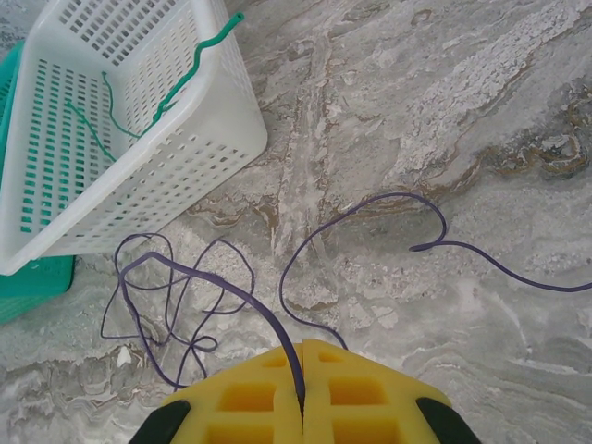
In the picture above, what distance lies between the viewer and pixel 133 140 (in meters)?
0.422

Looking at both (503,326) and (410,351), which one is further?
(410,351)

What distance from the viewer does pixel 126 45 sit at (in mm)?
465

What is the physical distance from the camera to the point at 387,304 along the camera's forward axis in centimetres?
21.1

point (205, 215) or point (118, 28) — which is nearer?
point (205, 215)

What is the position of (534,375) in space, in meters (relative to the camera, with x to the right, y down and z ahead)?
(0.108, 0.070, 0.164)

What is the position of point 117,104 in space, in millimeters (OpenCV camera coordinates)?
(-231, -153, 462)

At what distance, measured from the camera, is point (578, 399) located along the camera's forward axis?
0.153 meters

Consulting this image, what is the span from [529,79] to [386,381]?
20.6 cm

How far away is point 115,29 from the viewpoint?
0.450m

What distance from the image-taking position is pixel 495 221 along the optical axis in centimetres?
19.0

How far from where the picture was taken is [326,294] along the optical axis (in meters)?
0.234

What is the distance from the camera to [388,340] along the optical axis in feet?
0.672

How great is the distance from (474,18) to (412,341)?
20.6cm

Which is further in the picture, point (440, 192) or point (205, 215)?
point (205, 215)

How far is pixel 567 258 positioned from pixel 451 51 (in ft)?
0.478

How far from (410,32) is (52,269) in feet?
1.401
